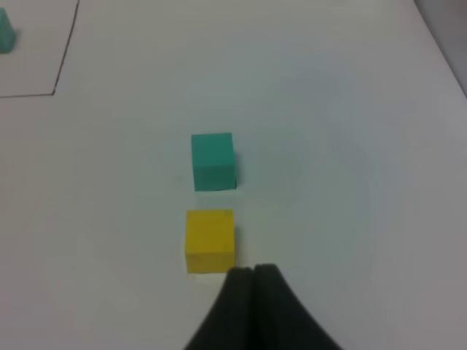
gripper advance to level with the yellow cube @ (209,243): 213 mm
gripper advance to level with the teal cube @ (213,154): 296 mm
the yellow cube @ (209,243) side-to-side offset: left by 17 mm
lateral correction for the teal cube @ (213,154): left
